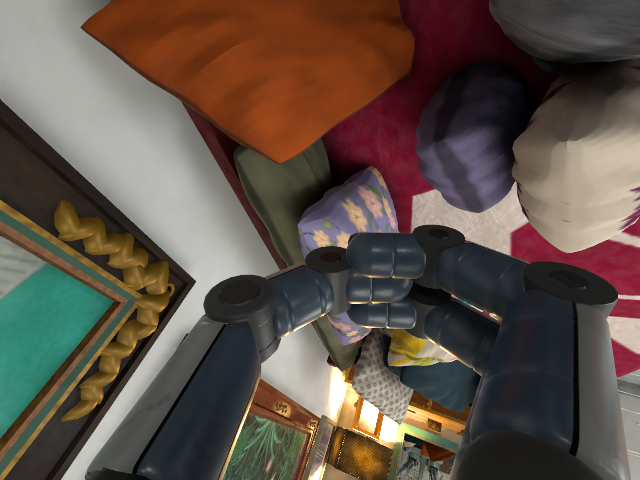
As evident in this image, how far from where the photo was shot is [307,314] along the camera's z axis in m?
0.088

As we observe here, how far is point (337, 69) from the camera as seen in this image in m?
0.399

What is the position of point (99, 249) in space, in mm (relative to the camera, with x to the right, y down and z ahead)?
(-362, 16, 459)

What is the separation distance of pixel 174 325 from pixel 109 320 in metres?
0.190

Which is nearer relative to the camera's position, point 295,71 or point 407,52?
point 295,71

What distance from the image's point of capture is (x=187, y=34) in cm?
34.8

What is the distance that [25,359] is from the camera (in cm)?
41.5

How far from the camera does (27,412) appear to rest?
421mm

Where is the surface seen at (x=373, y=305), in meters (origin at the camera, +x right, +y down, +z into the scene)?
(0.019, 0.023, 0.100)

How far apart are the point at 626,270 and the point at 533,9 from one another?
843mm

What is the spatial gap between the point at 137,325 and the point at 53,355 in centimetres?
12.1

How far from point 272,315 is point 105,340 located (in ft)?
1.895

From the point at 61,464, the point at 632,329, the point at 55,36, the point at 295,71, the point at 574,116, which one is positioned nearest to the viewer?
the point at 574,116

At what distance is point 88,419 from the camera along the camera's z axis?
0.497 m

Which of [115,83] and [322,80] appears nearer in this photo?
[322,80]

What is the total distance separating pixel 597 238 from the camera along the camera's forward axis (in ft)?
1.325

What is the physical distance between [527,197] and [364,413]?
8.985 ft

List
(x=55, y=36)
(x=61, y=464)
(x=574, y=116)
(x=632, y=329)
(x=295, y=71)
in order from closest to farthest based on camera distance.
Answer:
(x=574, y=116)
(x=295, y=71)
(x=55, y=36)
(x=61, y=464)
(x=632, y=329)

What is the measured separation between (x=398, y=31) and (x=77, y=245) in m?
0.609

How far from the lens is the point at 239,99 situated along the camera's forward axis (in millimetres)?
374

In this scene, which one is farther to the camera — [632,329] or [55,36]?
[632,329]

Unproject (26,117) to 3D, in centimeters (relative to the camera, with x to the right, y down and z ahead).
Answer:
(-40.9, -17.1, 38.9)

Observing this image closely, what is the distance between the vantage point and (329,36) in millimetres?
386
